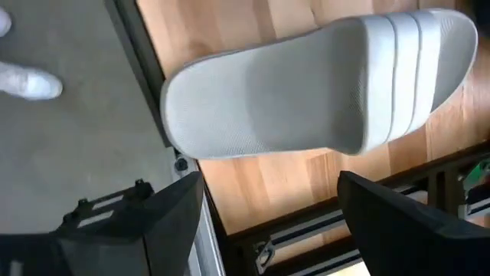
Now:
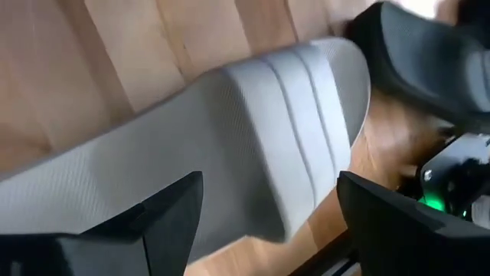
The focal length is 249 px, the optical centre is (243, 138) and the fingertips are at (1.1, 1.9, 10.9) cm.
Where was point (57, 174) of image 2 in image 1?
[228, 66]
